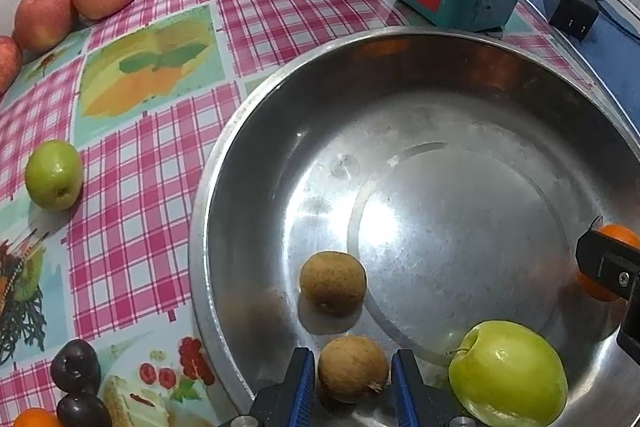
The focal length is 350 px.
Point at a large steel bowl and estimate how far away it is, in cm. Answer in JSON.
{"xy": [436, 156], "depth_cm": 17.2}
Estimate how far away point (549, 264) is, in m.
0.157
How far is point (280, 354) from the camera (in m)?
0.132
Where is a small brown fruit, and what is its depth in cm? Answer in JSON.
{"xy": [353, 364], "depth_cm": 11.3}
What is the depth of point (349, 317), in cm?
14.7
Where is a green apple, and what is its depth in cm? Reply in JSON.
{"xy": [507, 375], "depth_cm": 10.8}
